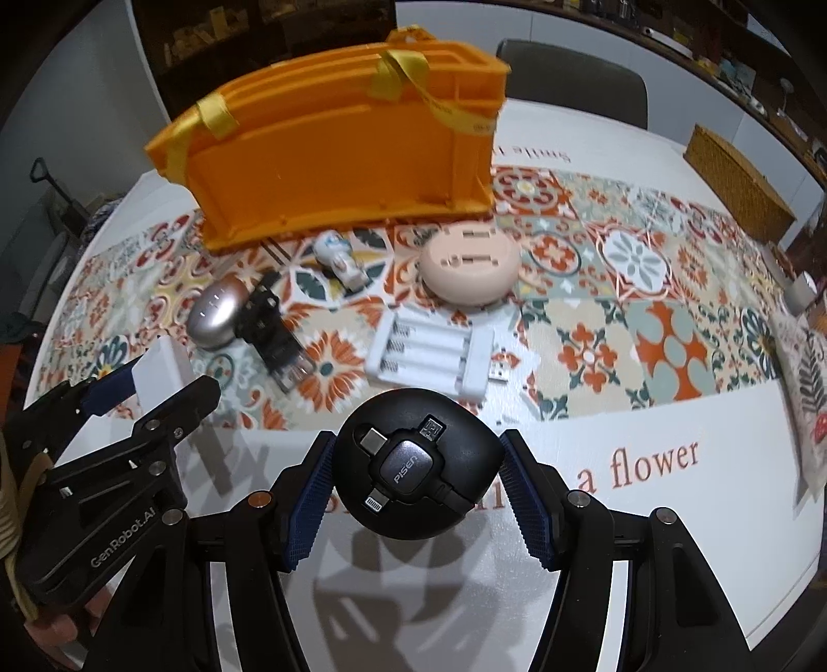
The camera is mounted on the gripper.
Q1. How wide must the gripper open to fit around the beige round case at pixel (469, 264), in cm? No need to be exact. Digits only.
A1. 7

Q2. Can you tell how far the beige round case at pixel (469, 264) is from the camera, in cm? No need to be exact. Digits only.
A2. 20

